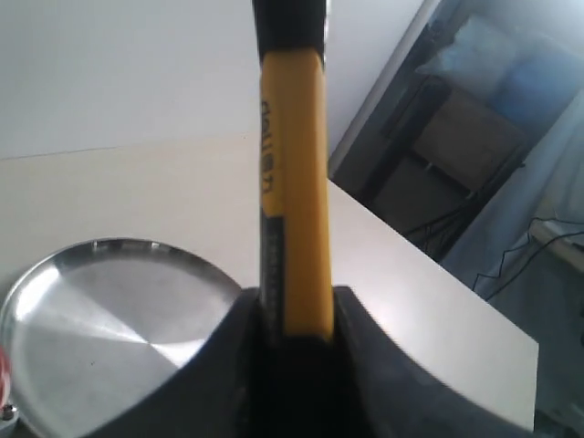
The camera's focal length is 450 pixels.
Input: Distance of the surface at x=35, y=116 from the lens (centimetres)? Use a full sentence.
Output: Seen from the camera, the surface at x=35, y=116 lies at a depth of 55.4 centimetres.
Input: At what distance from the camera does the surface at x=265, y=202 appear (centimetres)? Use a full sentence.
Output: Looking through the camera, the surface at x=265, y=202 is about 8.8 centimetres away.
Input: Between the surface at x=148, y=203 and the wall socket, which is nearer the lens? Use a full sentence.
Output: I can't find the wall socket in this picture.
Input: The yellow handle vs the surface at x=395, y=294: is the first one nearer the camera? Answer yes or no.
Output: Yes.
